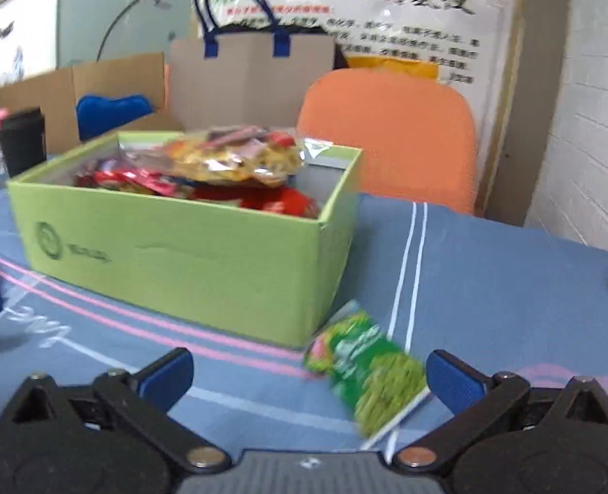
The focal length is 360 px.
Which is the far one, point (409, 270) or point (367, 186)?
point (367, 186)

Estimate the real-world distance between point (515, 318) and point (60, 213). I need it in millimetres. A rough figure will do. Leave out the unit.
359

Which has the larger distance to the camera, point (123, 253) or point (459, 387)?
point (123, 253)

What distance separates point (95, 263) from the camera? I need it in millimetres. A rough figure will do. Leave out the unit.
232

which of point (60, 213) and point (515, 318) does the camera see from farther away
point (515, 318)

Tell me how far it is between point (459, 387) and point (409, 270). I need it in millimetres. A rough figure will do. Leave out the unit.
210

